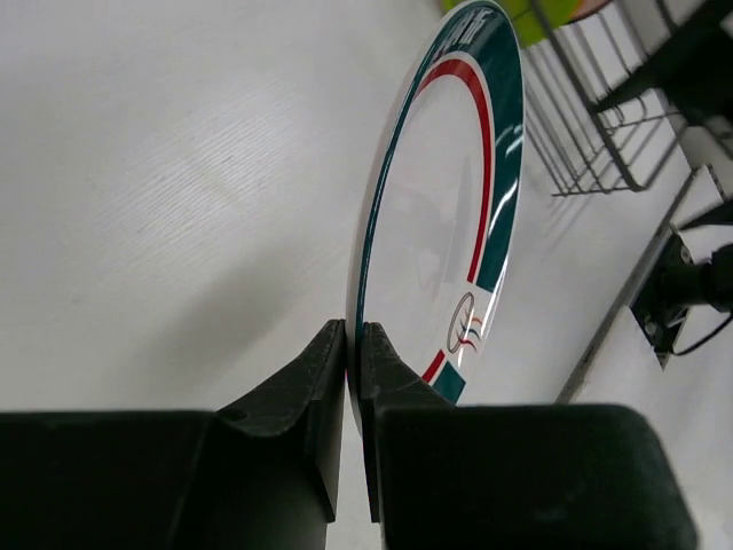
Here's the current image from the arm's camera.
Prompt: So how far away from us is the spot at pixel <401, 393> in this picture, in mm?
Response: about 85 mm

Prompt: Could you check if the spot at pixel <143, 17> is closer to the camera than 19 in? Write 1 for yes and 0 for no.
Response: 1

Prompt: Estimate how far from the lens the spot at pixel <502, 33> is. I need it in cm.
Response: about 18.4 cm

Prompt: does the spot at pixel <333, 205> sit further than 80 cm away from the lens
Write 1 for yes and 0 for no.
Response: 0

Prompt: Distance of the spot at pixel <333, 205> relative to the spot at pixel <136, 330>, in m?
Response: about 0.188 m

